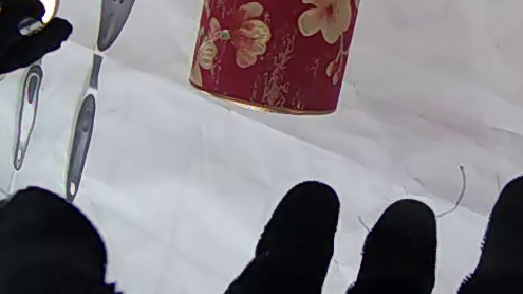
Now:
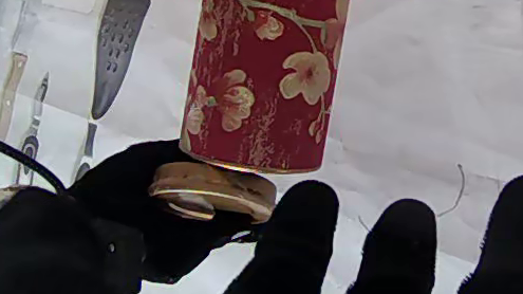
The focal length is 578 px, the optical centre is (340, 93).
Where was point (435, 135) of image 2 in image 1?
[453, 84]
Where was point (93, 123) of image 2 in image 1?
[99, 54]
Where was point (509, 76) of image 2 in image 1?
out of view
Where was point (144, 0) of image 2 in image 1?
out of view
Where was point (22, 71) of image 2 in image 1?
out of view
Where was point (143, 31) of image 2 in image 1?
out of view
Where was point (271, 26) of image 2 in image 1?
out of view
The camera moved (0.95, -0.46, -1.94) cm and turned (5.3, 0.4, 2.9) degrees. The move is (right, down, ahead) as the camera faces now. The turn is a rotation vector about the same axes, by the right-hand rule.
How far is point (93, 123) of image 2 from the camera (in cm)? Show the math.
Same point in image 1: (99, 54)
Lens distortion: small
Without the rotation = (99, 54) rotated by (-5.3, -0.4, -2.9) degrees = (94, 120)
Shift in y = 120 - 123 = -3 px, too small to triangulate
Depth by eye ≈ 72.1 cm
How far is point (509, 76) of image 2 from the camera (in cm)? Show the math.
Same point in image 1: out of view, so can't triangulate
Depth by eye ≈ 52.0 cm
